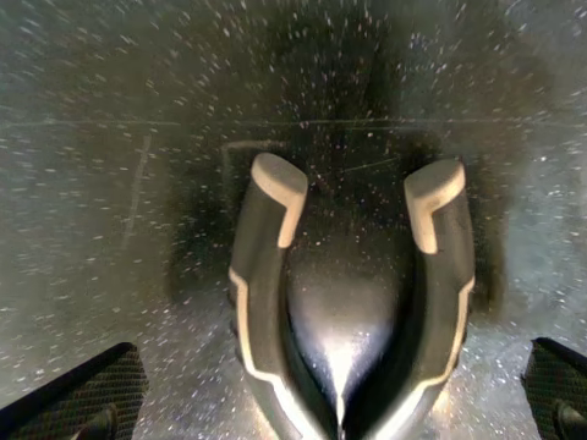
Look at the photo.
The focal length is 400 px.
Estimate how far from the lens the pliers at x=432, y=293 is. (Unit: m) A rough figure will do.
Approx. 0.09 meters

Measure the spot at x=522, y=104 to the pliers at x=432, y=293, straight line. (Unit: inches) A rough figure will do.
Approx. 2 inches

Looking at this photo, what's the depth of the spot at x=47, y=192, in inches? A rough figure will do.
Approx. 4 inches

